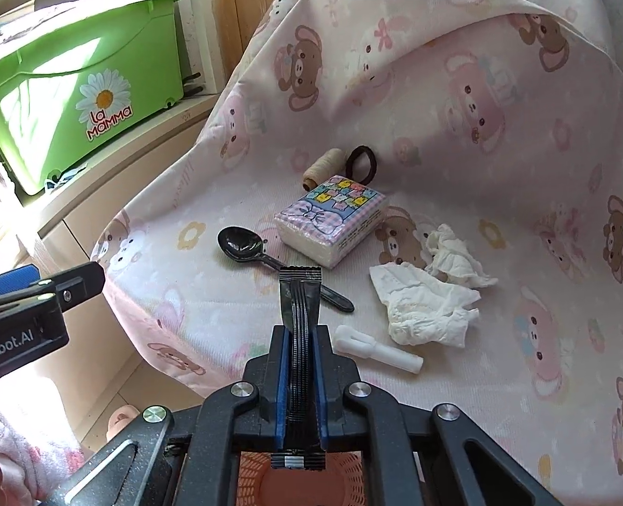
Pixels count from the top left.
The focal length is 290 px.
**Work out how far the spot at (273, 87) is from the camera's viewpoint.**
About 26.8 cm from the camera.

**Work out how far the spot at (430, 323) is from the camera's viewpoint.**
About 14.3 cm from the camera.

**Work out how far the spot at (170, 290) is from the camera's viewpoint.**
About 19.4 cm from the camera.

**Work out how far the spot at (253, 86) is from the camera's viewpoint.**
About 27.2 cm from the camera.

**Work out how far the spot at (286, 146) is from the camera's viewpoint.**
About 29.5 cm from the camera.

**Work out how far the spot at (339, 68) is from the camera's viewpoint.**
About 23.8 cm from the camera.

